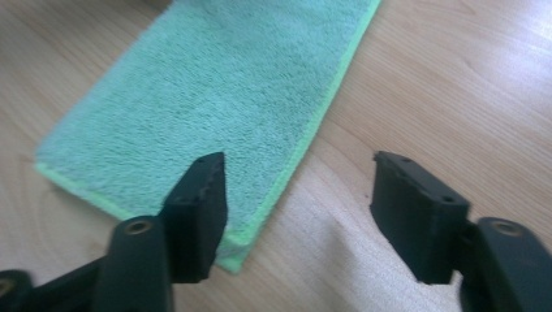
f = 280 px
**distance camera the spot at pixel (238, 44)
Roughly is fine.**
Roughly 0.20 metres.

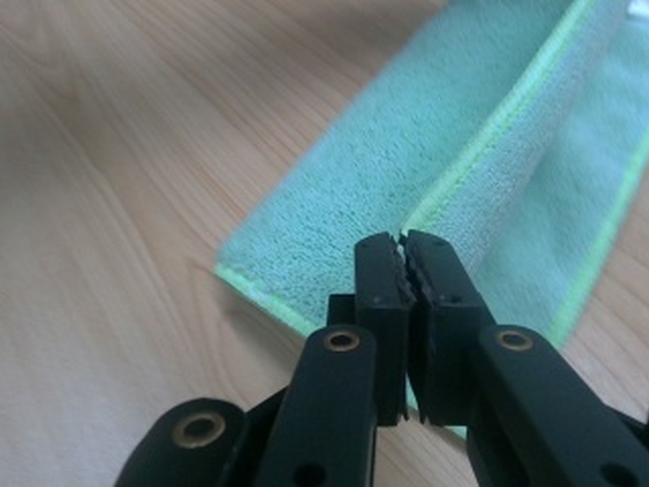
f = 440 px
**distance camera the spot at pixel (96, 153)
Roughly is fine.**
Roughly 0.24 metres.

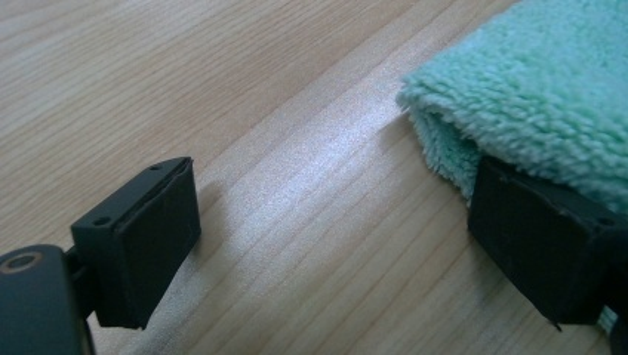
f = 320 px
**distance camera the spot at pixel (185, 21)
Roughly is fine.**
Roughly 0.12 metres.

